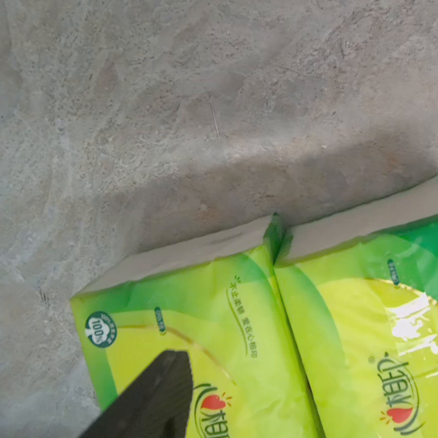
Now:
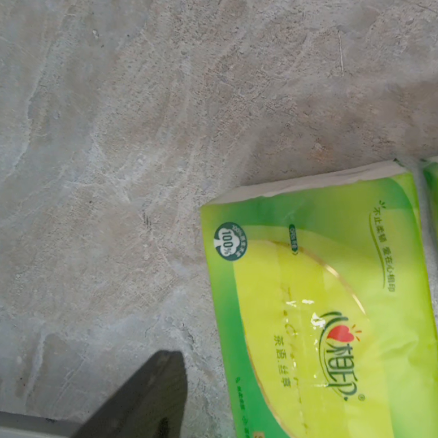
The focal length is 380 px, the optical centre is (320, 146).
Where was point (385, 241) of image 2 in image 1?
[244, 312]
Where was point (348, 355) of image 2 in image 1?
[222, 421]
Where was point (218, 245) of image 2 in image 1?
[90, 334]
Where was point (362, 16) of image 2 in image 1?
[230, 80]
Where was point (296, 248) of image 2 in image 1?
[163, 329]
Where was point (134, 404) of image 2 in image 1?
on the gripper
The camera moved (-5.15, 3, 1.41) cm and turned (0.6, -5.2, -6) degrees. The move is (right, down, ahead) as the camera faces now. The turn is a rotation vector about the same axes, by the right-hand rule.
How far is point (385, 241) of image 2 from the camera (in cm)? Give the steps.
In image 1: (244, 312)
Lens distortion: small, but non-square pixels can throw off triangulation
Estimated depth ≈ 15.2 cm
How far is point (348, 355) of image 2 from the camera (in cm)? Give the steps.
In image 1: (222, 421)
Lens distortion: small, but non-square pixels can throw off triangulation
Estimated depth ≈ 15.6 cm
